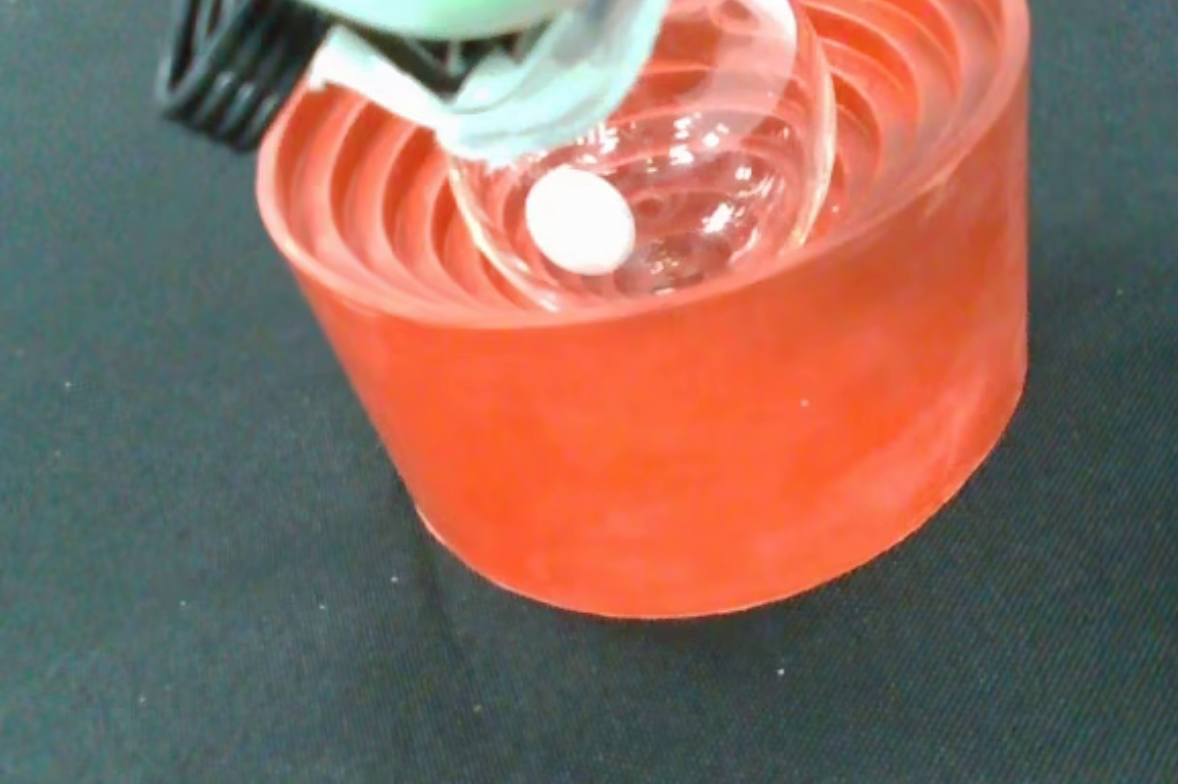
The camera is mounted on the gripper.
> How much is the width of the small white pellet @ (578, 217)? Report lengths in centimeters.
Somewhere near 1.3 centimeters.
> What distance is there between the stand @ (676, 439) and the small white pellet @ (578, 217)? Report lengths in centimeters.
The distance is about 2.9 centimeters.
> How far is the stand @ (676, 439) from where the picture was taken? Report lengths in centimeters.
It's about 13.6 centimeters away.
